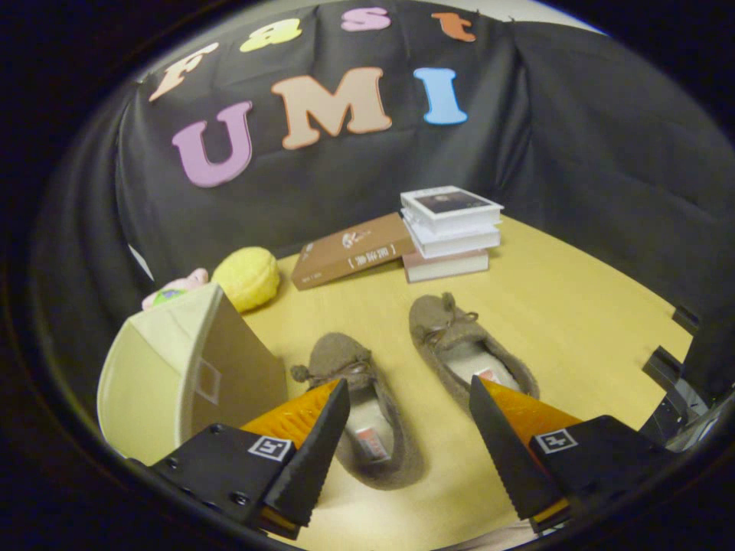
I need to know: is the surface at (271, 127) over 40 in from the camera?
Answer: no
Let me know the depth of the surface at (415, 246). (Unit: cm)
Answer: roughly 51.5 cm
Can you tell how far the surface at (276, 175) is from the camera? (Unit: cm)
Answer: roughly 75.5 cm
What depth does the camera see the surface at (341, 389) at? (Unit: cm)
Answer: roughly 13.8 cm
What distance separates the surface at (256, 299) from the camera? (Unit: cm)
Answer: roughly 48.7 cm
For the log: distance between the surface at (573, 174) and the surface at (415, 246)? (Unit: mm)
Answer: roughly 845 mm
